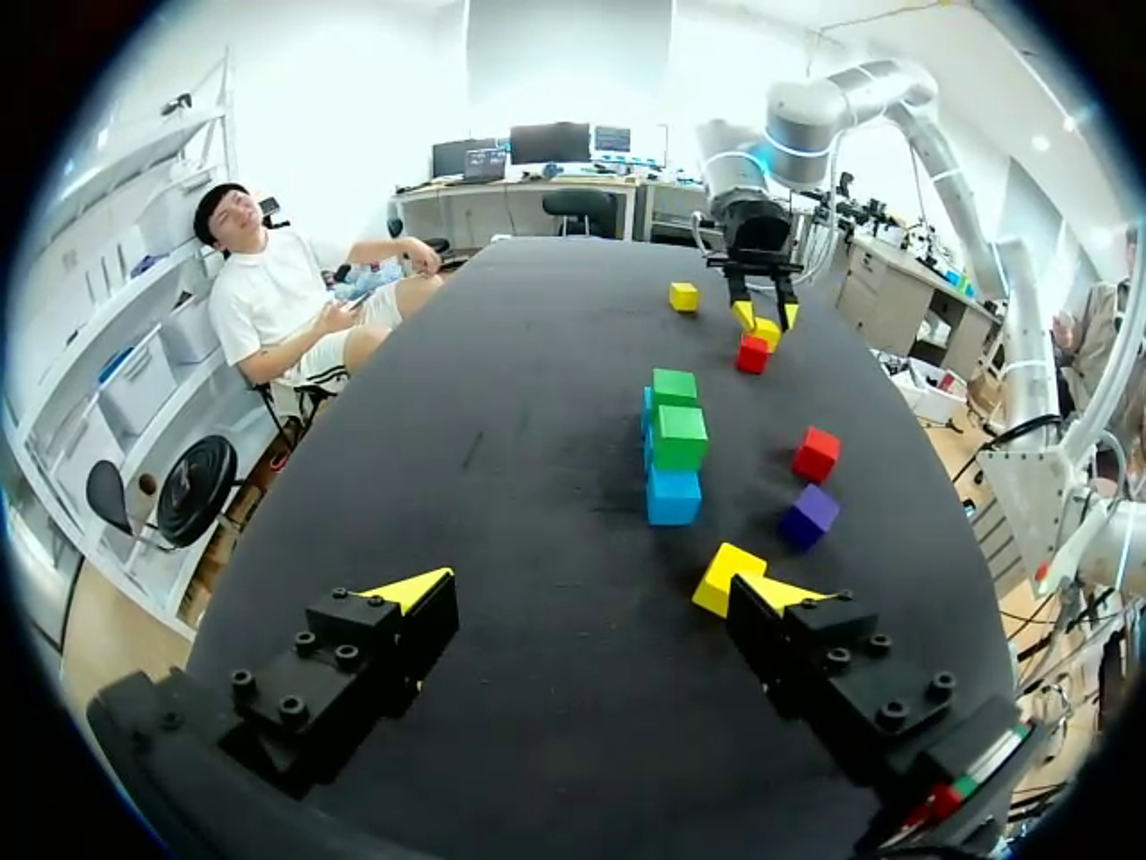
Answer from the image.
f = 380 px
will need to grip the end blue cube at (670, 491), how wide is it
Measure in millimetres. 34 mm
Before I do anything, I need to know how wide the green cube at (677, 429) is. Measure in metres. 0.033 m
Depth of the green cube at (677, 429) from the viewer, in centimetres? 23.0 cm
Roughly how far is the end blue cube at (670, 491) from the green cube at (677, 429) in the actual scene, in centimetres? 3.9 cm
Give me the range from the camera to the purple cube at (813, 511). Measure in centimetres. 22.0 cm
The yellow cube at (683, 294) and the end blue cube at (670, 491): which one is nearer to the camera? the end blue cube
